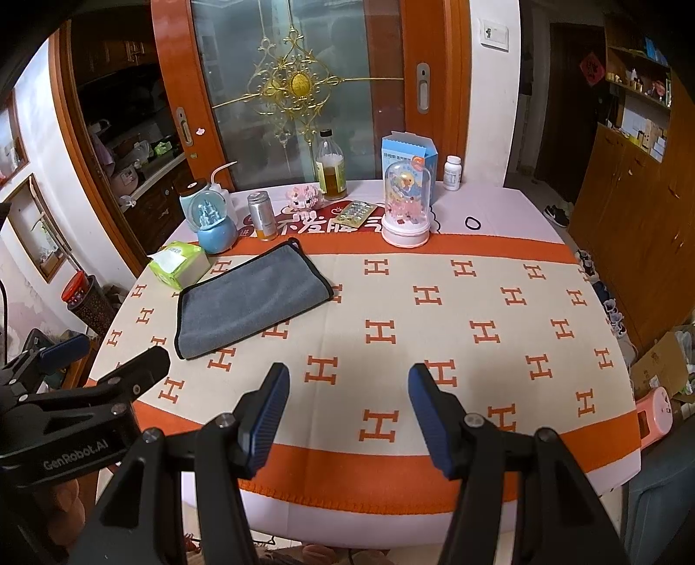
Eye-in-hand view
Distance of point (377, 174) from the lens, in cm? Close to 83.3 centimetres.
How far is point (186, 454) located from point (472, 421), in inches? It's about 4.1 inches.
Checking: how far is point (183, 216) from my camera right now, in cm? Maybe 157.0 centimetres.
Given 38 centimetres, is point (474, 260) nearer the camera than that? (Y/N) N
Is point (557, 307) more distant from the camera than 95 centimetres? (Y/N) N
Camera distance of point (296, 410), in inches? Point (296, 410) sits about 13.5 inches away.
